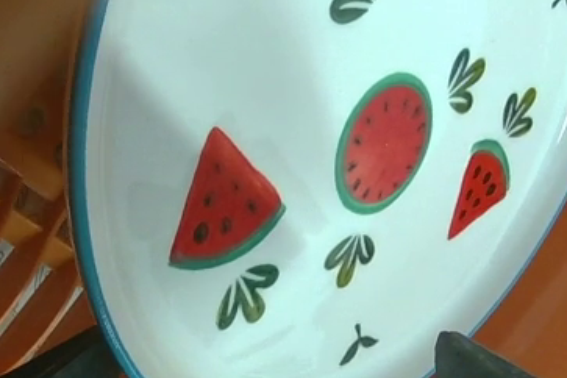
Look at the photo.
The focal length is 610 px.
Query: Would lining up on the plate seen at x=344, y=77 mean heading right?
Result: Yes
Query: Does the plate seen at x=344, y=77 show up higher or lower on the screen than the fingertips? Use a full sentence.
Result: In the image, the plate seen at x=344, y=77 appears higher than the fingertips.
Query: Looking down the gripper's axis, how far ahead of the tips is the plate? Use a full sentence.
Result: Projected onto the approach axis, the distance from the fingertips to the plate comes to 5.0 centimetres.
